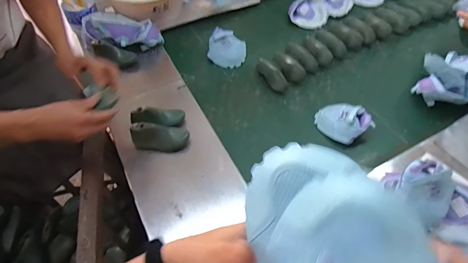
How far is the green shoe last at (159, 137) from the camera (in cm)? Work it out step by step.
Endpoints: (130, 135), (189, 140)
Real span ≈ 14.8 cm
Apparent span = √((189 − 130)² + (140 − 135)²) = 59 px
Focal length ≈ 310 px
Depth = focal length × real span / apparent span = 310 × 14.8 / 59 = 77.8 cm
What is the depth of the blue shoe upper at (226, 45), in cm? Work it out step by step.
Endpoints: (226, 29), (226, 68)
Real span ≈ 13.0 cm
Apparent span = 68 − 29 = 39 px
Depth = focal length × real span / apparent span = 310 × 13.0 / 39 = 103.3 cm
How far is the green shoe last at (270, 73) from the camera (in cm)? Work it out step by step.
Endpoints: (259, 59), (285, 91)
Real span ≈ 12.8 cm
Apparent span = √((285 − 259)² + (91 − 59)²) = 41 px
Depth = focal length × real span / apparent span = 310 × 12.8 / 41 = 96.8 cm
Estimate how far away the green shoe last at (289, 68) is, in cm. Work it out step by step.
Endpoints: (277, 53), (298, 82)
Real span ≈ 11.5 cm
Apparent span = √((298 − 277)² + (82 − 53)²) = 36 px
Depth = focal length × real span / apparent span = 310 × 11.5 / 36 = 99.0 cm
